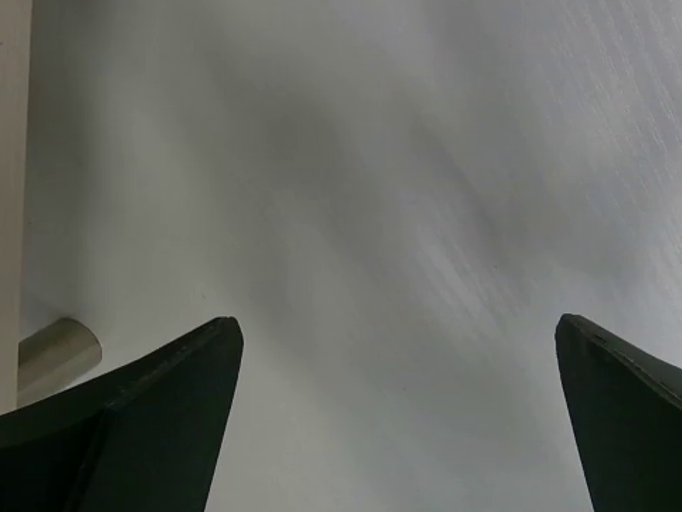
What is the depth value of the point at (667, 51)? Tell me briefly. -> Maybe 131 mm.
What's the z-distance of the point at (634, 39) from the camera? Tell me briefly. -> It's about 132 mm away.
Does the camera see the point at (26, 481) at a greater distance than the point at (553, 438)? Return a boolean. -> False
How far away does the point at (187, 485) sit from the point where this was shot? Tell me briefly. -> That's 117 mm.
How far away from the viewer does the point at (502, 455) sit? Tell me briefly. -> Around 190 mm.
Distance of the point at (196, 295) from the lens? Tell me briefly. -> 210 mm from the camera.
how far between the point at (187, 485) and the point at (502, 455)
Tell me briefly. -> My estimate is 117 mm.
